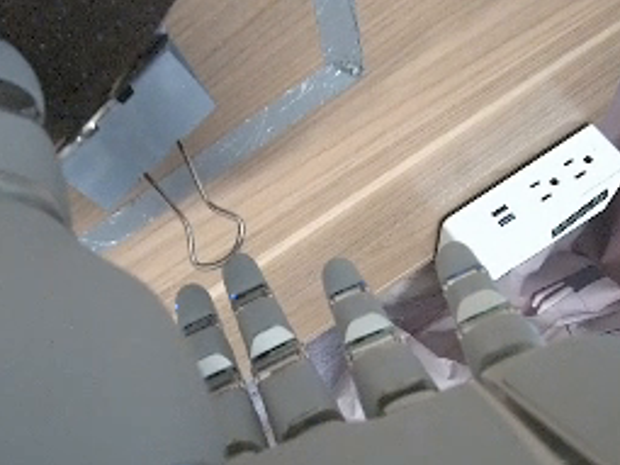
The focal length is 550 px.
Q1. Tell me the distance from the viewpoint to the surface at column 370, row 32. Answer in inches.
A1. From the viewpoint of this photo, the surface at column 370, row 32 is 9.6in away.

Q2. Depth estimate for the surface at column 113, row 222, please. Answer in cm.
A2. The camera is separated from the surface at column 113, row 222 by 23.6cm.

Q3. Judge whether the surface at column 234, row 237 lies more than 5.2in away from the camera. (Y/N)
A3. Y

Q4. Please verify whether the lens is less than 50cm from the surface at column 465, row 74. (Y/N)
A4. Y

